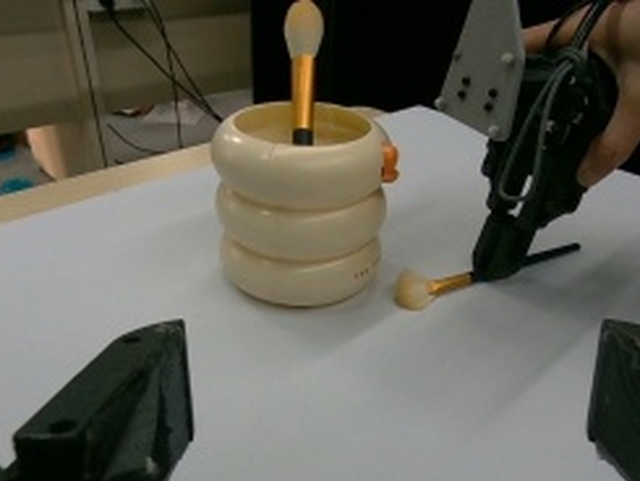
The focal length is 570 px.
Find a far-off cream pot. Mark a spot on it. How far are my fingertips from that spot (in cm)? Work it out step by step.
Where the fingertips would meet: at (399, 346), depth ≈ 11.2 cm
Far-off cream pot: at (299, 192), depth ≈ 29.3 cm
Forward = object depth − fingertip depth = 29.3 − 11.2 = 18.1 cm
Right of the fingertips ≈ -3.4 cm
Down from the fingertips ≈ -6.9 cm
Total distance = √(forward² + right² + down²) = √(18.1² + (-3.4)² + (-6.9)²) = 19.7 cm
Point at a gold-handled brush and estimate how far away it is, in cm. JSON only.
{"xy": [304, 53], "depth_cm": 33.9}
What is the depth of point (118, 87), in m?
1.645
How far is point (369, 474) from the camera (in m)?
0.248
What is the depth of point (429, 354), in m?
0.318
